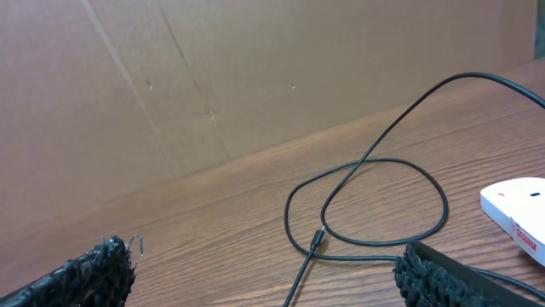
1. How far does the hand need to go straight ahead to be even with the white adapter?
15.5 cm
2. I'm aiming for the white adapter: left or right from here?
right
